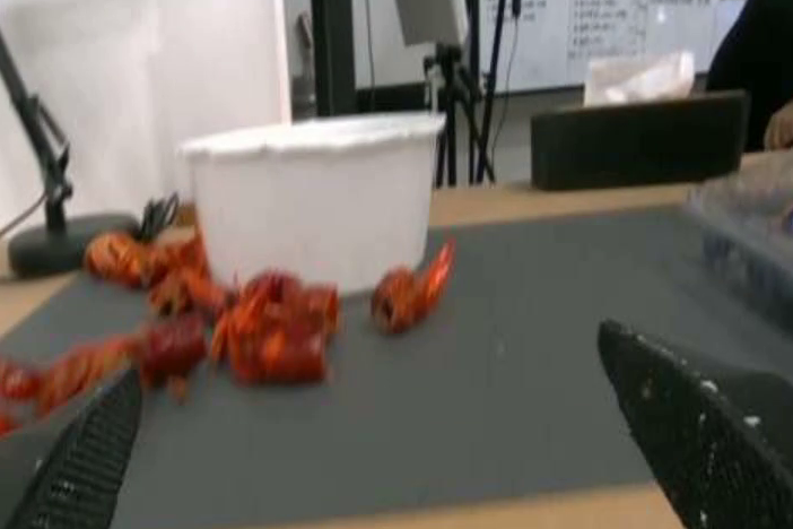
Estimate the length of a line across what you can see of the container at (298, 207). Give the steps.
True span ≈ 17.9 cm
Edge pixels: (197, 215), (430, 199)
Span in the image = √((430 - 197)² + (215 - 199)²) = 234 px
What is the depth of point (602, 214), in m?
0.574
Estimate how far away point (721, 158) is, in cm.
64.7
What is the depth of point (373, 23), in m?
2.454
